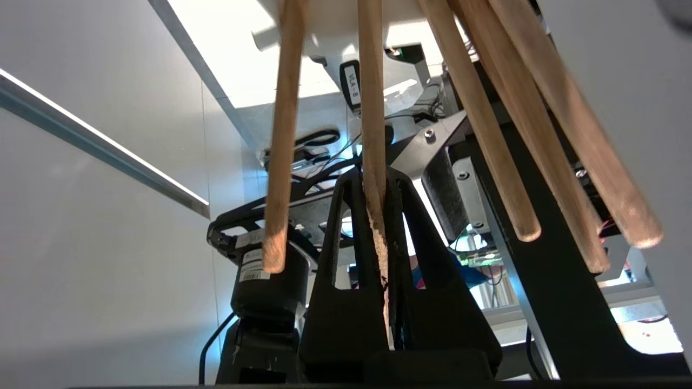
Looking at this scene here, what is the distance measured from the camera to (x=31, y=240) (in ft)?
1.031

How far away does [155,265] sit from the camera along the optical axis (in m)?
0.511

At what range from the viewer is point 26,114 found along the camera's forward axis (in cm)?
33.6

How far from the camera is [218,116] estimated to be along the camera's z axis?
3.309 ft

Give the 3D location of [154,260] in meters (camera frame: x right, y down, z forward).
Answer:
(-0.271, 0.091, 0.507)

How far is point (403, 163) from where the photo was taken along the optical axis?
0.339 m

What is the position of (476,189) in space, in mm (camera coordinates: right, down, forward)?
(131, -8, 342)

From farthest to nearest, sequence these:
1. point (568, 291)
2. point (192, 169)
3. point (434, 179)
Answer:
point (192, 169)
point (434, 179)
point (568, 291)

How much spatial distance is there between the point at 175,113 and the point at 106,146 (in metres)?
0.267

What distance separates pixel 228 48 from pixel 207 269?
564mm

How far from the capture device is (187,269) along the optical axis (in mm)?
607

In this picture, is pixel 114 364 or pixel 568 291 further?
pixel 114 364

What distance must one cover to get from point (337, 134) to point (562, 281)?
1186mm

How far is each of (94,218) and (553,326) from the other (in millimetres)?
457

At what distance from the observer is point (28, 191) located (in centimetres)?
32.2

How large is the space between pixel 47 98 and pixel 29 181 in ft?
0.329

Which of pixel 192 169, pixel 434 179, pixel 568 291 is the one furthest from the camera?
pixel 192 169

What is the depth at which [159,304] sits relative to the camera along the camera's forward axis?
0.497m

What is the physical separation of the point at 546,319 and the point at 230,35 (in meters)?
0.898

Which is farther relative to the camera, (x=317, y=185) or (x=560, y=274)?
(x=317, y=185)

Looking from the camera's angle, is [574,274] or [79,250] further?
[79,250]

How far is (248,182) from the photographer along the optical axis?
1.199 metres

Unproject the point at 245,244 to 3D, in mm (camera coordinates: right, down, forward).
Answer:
(-114, 56, 415)
